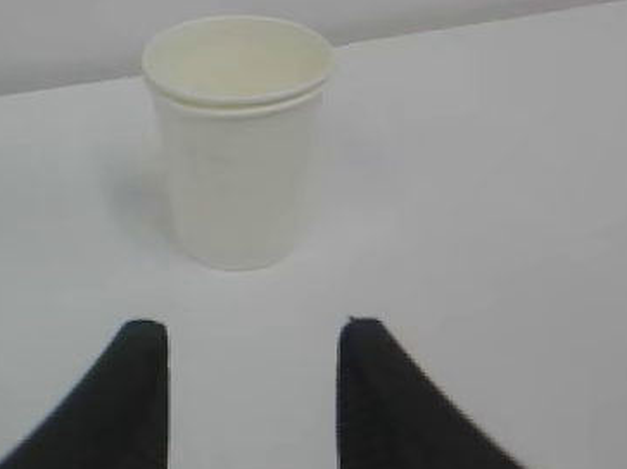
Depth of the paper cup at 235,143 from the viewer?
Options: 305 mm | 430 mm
305 mm
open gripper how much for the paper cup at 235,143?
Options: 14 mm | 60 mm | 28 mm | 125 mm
60 mm
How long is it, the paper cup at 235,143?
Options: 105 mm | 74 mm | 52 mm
105 mm
